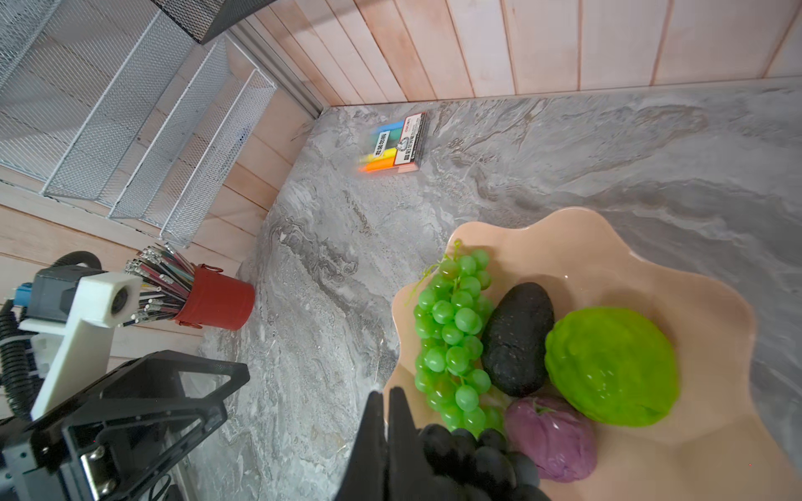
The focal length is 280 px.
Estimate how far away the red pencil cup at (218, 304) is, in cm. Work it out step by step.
Actual span ~ 11.0 cm
Edge pixels: (190, 292), (247, 318)
Span in pixels = sqrt((247 - 190)**2 + (318 - 292)**2) = 63 px
Distance from the camera = focal length * actual span / span in pixels = 280 * 11.0 / 63 = 48.9 cm
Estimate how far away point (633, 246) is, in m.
0.25
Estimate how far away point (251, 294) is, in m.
0.56
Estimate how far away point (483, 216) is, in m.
0.35
